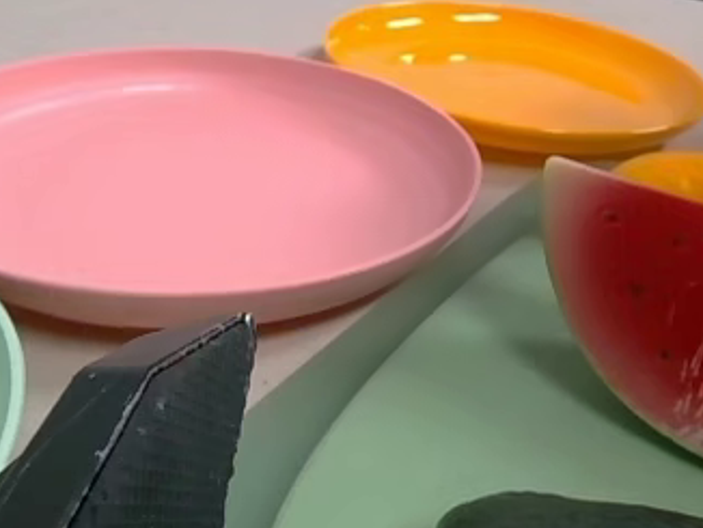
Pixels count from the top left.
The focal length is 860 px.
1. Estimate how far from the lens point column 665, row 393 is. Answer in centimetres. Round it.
Approximately 19 cm.
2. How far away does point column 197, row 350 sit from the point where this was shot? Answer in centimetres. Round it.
9 cm.
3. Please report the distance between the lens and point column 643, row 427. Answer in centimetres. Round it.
21 cm.
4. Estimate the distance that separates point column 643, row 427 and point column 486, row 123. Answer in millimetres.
The distance is about 169 mm.
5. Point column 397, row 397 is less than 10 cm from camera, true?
No
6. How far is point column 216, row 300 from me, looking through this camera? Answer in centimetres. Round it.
Close to 22 cm.
